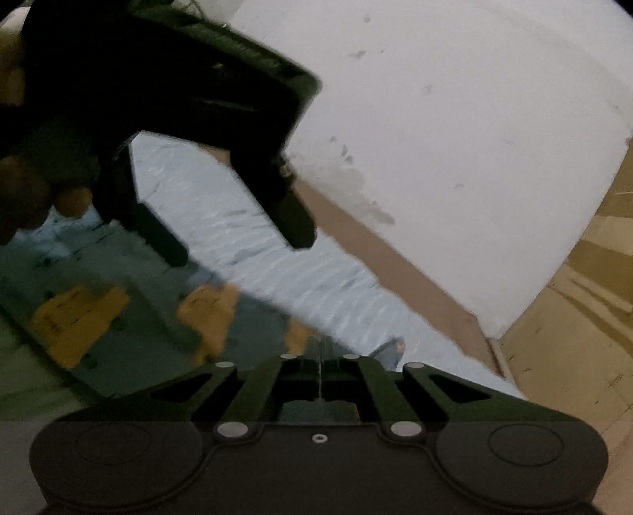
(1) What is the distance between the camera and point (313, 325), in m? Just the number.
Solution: 0.289
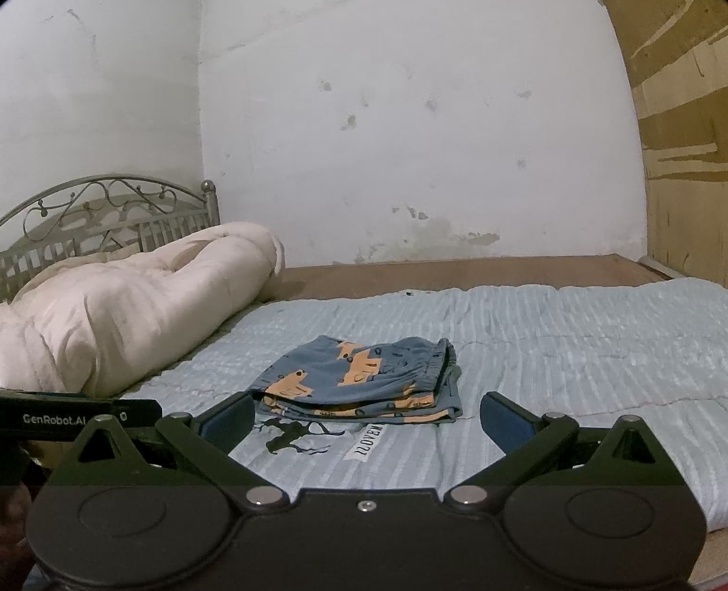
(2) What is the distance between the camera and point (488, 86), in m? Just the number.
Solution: 1.246
